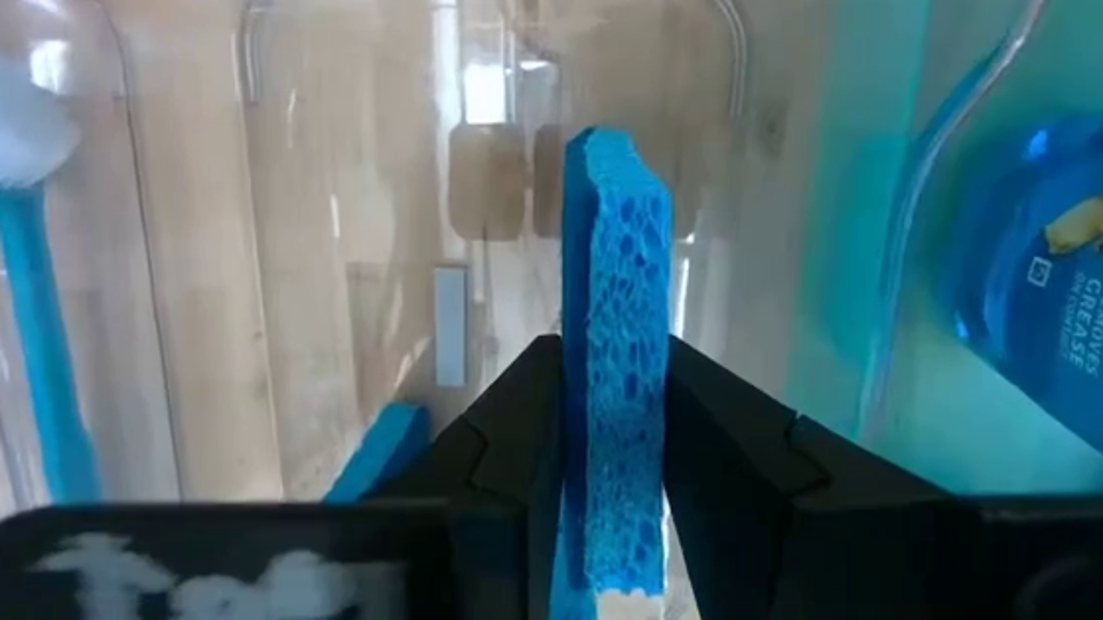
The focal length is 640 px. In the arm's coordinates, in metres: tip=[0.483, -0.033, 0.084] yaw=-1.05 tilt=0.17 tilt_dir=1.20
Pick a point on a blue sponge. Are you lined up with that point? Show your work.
Blue sponge: pixel (610, 305)
Going straight down, the gripper lands at: (621, 369)
Error right in the picture ≈ -0.001 m
Error up in the picture ≈ 0.018 m
Picture right, in the arm's axes = (cos(yaw), sin(yaw)) = (cos(-1.05), sin(-1.05)) = (0.498, -0.867)
Picture up, in the arm's axes = (-sin(yaw), cos(yaw)) = (0.867, 0.498)
Move = error right * picture right + error up * picture up = -0.001 * (0.498, -0.867) + 0.018 * (0.867, 0.498) = (0.015, 0.010) m
Goal = tip + move = (0.483, -0.033) + (0.015, 0.010) = (0.498, -0.023) m
Distance to move = sqrt(0.015^2 + 0.010^2) = 0.018 m
Lined up (within 0.02 m)? 0.018 < 0.02, so yes
